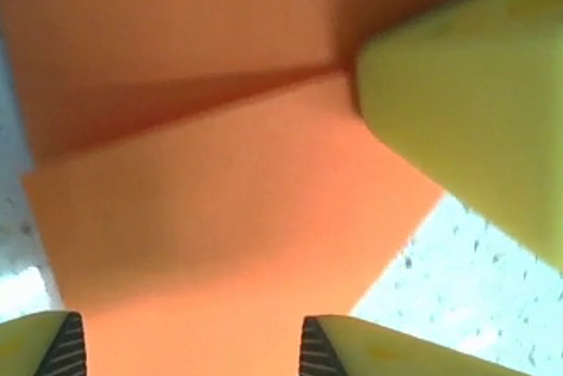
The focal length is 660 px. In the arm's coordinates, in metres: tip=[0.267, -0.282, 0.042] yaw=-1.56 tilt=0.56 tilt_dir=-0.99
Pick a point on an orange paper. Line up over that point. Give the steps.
Orange paper: pixel (208, 230)
Spot straight below the gripper: (131, 280)
Error right in the image ≈ 0.012 m
Error up in the image ≈ 0.009 m
Image right, in the arm's axes = (cos(yaw), sin(yaw)) = (cos(-1.56), sin(-1.56)) = (0.011, -1.000)
Image up, in the arm's axes = (-sin(yaw), cos(yaw)) = (1.000, 0.011)
Move = error right × image right + error up × image up = 0.012 × (0.011, -1.000) + 0.009 × (1.000, 0.011) = (0.009, -0.012) m
Target = tip + move = (0.267, -0.282) + (0.009, -0.012) = (0.276, -0.294) m
Length of the move = √(0.009² + (-0.012)²) = 0.015 m
Already lined up (within 0.02 m)? 0.015 < 0.02, so yes
